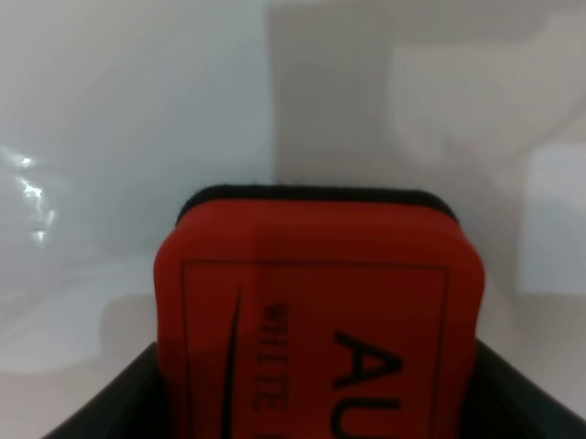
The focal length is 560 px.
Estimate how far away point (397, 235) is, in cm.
8.8
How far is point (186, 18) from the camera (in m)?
0.09
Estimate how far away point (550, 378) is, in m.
0.12
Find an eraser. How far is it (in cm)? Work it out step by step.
Position in the image: (320, 310)
Endpoints: (157, 317), (477, 317)
Apparent size = 477 - 157 = 320 px
Actual size ≈ 5.3 cm
Distance from the camera = focal length · actual size / apparent size = 560 · 5.3 / 320 = 9.3 cm
